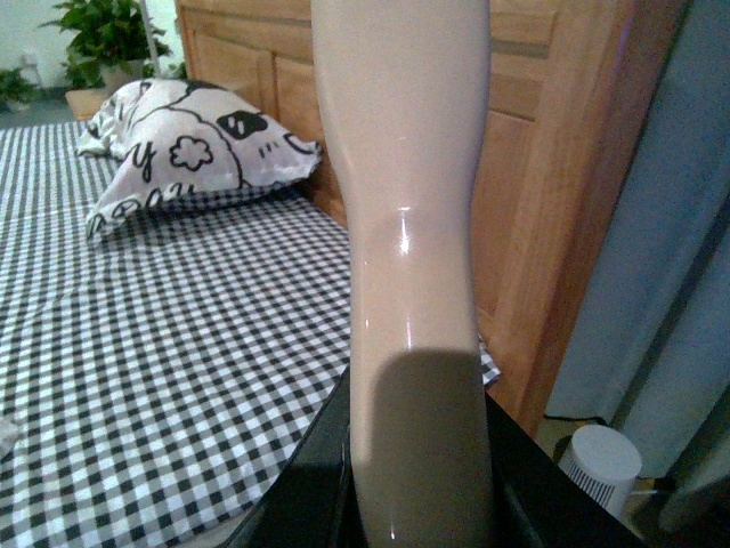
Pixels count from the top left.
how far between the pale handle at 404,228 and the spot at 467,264 1.3 centimeters
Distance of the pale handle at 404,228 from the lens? 8.2 centimeters
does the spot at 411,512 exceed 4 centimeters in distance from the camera Yes
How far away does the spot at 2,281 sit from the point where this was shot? 65.2 centimeters
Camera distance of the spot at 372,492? 6.8 centimeters
